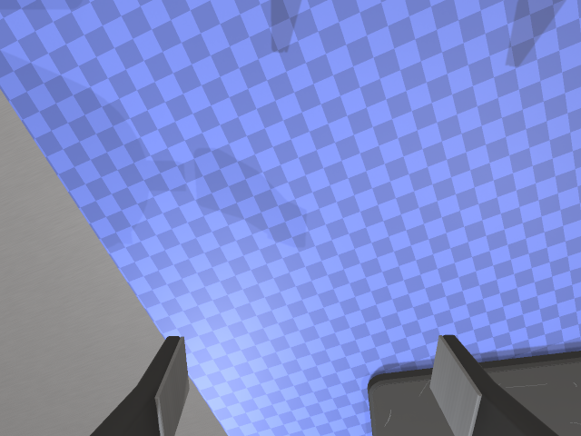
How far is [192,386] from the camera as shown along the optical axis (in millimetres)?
1306

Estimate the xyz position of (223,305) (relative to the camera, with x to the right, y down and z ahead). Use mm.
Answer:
(-38, 50, 201)

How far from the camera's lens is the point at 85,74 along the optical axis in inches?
6.25

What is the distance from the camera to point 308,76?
0.519 ft

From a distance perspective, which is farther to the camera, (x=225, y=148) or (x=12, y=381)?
(x=12, y=381)

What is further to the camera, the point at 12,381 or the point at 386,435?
the point at 12,381

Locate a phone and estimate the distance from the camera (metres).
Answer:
[521, 377], 0.207 metres

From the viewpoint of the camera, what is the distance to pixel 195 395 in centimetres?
132.1

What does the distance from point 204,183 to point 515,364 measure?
207 mm

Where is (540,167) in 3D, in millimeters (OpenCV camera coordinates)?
(123, -25, 172)

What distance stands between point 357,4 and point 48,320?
4.718ft

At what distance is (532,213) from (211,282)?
0.572 feet

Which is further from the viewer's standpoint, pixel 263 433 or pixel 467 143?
pixel 263 433

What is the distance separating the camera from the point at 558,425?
0.220 meters

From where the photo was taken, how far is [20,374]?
1.293m

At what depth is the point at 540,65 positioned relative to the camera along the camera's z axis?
0.156m

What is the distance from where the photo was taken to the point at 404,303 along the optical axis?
0.655 feet

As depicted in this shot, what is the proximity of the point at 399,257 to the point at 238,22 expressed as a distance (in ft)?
0.457
